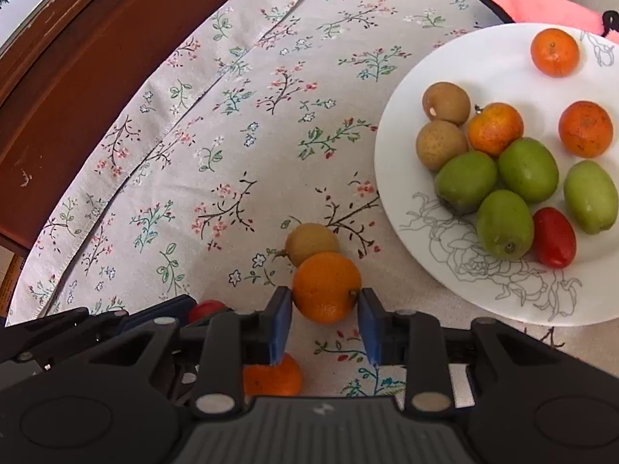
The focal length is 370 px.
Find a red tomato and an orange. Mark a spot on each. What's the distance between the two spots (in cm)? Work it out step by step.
Red tomato: at (555, 239), depth ≈ 13.7 cm
Orange: at (326, 284), depth ≈ 13.8 cm
Gap across the image ≈ 10.2 cm
Depth gap = 13.8 − 13.7 = 0.1 cm
Straight-line distance = √(gap across the image² + depth gap²) = √(10.2² + 0.1²) = 10.2 cm
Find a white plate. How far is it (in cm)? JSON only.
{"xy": [484, 71], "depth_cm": 21.3}
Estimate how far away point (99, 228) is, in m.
0.30
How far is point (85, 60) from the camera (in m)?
0.28
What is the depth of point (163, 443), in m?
0.04
